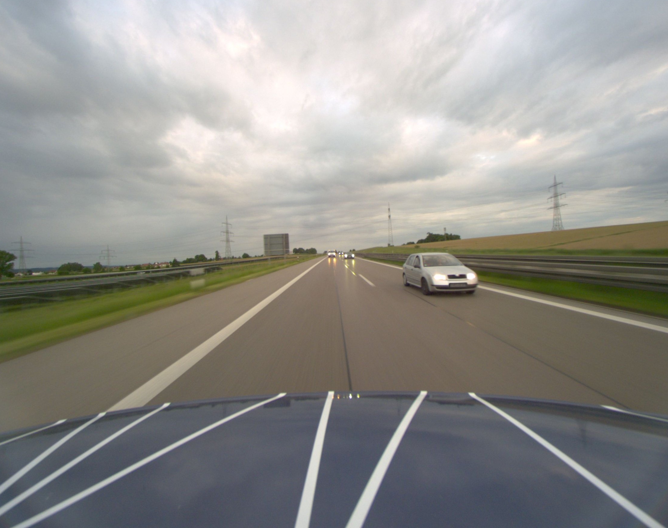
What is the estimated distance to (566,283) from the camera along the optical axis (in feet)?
28.8

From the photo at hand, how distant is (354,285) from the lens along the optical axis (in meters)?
13.6

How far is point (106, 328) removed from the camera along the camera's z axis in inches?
254

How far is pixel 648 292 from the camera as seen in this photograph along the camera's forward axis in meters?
6.60

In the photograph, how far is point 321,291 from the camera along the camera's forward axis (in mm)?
11422

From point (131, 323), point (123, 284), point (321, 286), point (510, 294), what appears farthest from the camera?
point (123, 284)

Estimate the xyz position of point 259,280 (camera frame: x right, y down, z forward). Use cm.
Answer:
(-471, 104, 1717)

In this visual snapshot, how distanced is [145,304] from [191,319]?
4.67m

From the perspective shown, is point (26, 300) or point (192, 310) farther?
point (26, 300)

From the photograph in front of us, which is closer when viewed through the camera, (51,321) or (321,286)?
(51,321)

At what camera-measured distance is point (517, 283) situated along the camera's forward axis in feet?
37.7

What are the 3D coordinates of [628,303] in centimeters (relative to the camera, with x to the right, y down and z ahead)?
(727, 98, 687)

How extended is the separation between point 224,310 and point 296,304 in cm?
223

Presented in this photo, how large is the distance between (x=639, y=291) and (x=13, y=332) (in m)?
14.7

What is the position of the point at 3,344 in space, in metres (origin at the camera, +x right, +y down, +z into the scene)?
(-7.23, 1.75, 5.98)

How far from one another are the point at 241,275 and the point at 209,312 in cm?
1422

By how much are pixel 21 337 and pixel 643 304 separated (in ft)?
48.2

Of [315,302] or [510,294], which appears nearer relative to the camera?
[315,302]

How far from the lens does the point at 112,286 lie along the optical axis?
216ft

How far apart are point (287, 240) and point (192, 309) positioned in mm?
34923

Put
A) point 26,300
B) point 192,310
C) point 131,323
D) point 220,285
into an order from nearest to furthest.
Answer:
point 131,323 → point 192,310 → point 220,285 → point 26,300

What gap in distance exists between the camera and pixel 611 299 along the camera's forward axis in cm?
780

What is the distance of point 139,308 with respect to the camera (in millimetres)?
9905
